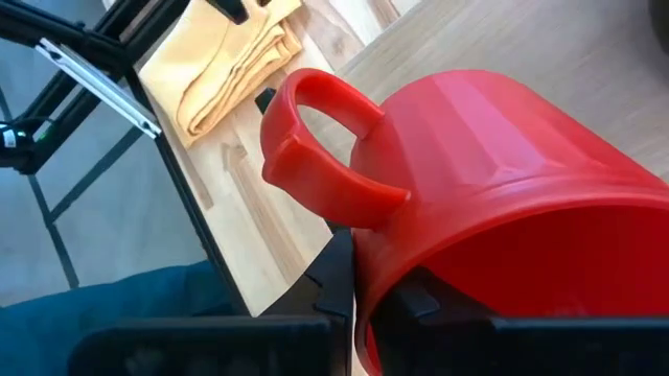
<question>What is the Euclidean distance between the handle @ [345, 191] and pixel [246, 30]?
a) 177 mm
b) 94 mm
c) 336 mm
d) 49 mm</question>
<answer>c</answer>
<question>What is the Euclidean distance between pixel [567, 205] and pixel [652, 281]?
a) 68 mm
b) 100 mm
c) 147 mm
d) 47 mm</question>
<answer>a</answer>
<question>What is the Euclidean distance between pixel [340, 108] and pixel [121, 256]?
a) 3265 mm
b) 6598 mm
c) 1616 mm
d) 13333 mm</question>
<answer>c</answer>
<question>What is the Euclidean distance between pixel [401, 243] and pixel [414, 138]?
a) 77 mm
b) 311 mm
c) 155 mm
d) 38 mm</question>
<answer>d</answer>
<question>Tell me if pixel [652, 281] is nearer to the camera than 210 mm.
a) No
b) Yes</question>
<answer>b</answer>
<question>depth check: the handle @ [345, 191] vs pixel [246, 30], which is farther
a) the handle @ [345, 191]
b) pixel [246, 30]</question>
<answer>b</answer>
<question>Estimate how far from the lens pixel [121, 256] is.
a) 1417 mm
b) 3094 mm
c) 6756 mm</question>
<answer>a</answer>
